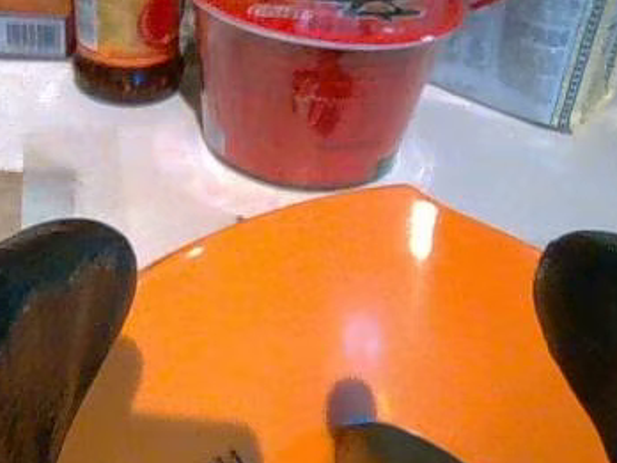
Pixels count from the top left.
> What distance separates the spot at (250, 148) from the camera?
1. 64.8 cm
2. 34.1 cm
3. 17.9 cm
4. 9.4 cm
2. 34.1 cm
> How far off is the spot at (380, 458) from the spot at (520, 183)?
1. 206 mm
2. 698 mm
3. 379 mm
1. 206 mm
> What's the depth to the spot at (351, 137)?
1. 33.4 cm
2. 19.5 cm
1. 33.4 cm
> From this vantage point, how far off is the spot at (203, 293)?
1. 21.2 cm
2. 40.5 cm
1. 21.2 cm
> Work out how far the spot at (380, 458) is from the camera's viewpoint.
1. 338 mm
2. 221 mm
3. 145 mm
2. 221 mm
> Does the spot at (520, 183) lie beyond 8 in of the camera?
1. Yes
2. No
1. Yes
